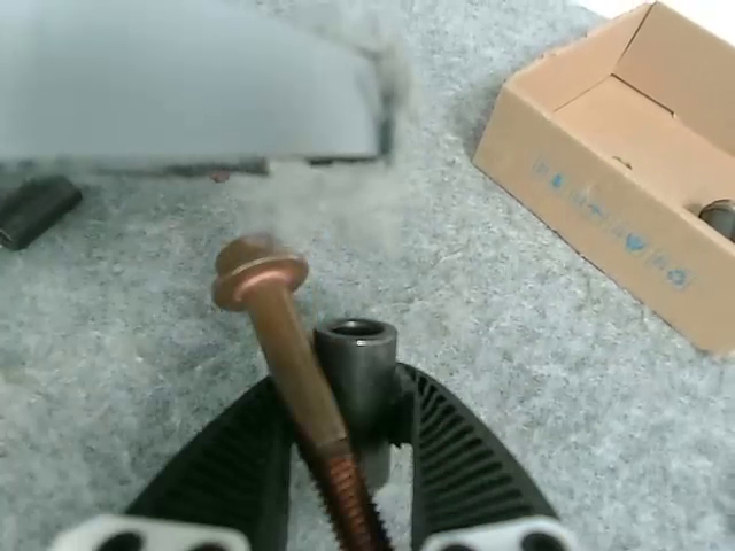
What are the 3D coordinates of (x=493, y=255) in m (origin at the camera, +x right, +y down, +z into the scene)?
(0.053, -0.010, 0.247)

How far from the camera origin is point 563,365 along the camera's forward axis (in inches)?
8.63

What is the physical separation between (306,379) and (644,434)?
0.16 metres

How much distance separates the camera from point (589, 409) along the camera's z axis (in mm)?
210

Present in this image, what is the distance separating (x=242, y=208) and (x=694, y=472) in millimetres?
217

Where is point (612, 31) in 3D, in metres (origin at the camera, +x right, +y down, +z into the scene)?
(0.133, -0.141, 0.299)

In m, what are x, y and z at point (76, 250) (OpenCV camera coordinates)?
(-0.124, -0.010, 0.212)

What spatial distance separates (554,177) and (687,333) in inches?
3.67

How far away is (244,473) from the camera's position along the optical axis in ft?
0.28

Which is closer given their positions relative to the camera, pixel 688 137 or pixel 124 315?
pixel 124 315

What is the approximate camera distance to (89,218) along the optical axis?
22.2 centimetres

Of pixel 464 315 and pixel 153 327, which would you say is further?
pixel 464 315

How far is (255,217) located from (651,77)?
269 millimetres

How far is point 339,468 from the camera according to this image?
10.0 centimetres

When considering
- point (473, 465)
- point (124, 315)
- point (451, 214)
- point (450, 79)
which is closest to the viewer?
point (473, 465)

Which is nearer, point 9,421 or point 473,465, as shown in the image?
point 473,465

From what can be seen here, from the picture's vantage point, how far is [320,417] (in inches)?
4.06

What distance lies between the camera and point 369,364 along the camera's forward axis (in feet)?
0.36

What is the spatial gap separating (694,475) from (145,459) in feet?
0.66

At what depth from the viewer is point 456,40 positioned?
349 millimetres

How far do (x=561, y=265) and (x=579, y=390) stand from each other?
6.4 cm

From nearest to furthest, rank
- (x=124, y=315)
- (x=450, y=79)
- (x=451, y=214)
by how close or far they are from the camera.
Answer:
1. (x=124, y=315)
2. (x=451, y=214)
3. (x=450, y=79)

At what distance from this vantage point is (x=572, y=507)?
0.19 metres
